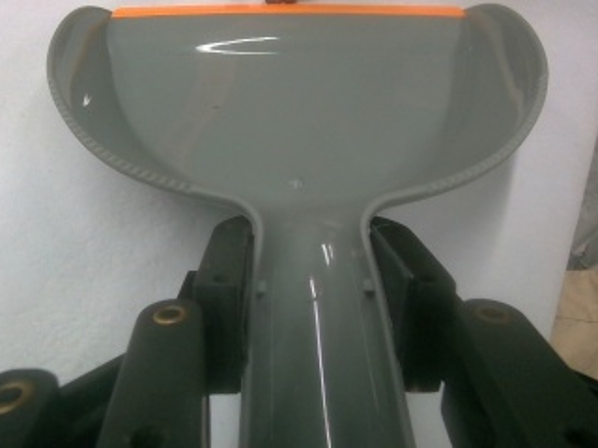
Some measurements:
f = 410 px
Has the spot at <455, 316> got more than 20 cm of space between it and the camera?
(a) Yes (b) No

b

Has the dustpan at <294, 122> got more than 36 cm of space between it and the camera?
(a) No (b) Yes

a

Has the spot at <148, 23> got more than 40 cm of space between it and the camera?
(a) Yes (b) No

b

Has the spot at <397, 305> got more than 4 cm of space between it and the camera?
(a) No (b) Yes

b

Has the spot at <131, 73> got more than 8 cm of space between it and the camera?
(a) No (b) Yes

b

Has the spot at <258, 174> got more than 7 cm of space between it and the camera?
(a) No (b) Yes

b

